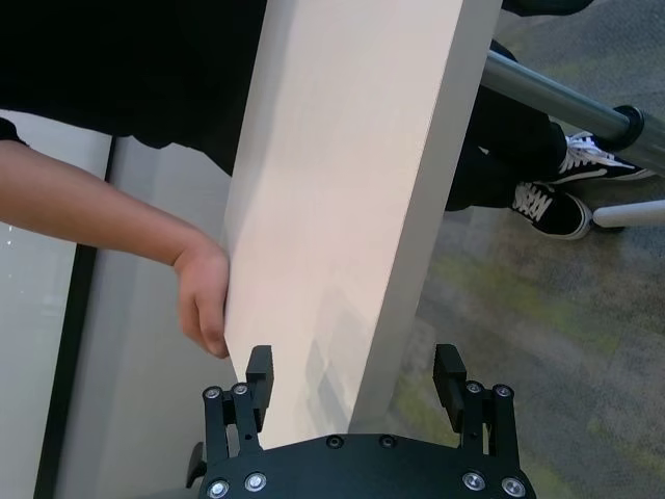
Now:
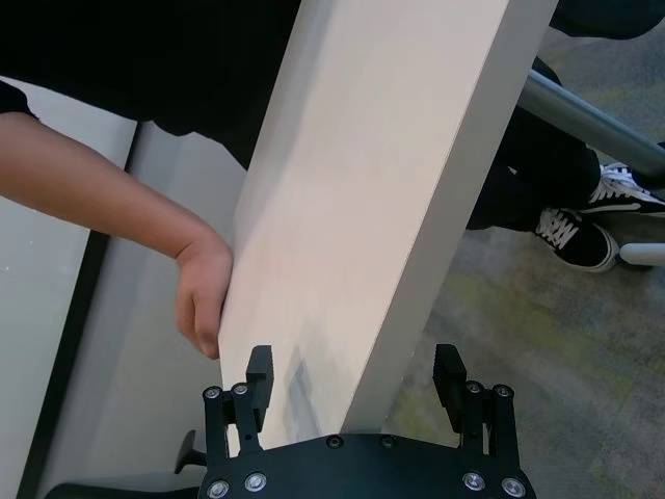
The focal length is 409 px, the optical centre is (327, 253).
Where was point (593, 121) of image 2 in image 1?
[552, 93]
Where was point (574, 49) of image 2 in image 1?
[530, 29]
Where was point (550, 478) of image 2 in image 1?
[552, 440]
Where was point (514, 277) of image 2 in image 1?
[497, 253]
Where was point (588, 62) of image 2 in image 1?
[544, 40]
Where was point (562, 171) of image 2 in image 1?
[531, 145]
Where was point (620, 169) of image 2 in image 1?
[585, 139]
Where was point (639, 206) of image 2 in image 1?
[605, 171]
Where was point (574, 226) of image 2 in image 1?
[547, 197]
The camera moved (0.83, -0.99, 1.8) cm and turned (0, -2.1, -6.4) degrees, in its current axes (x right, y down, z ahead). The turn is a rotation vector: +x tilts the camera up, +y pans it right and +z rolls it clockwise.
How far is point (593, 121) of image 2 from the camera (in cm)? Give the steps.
Same point in image 1: (552, 93)
Lens distortion: small
Corrected for the turn = (552, 93) rotated by (0, 2.1, 6.4) degrees = (589, 117)
Parallax in x = 589 - 593 = -4 px, too small to triangulate
Estimated depth ≈ 35.2 cm
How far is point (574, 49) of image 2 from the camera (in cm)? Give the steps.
Same point in image 1: (530, 29)
Lens distortion: small
Corrected for the turn = (530, 29) rotated by (0, 2.1, 6.4) degrees = (573, 50)
Parallax in x = 573 - 574 = -1 px, too small to triangulate
Estimated depth ≈ 109.1 cm
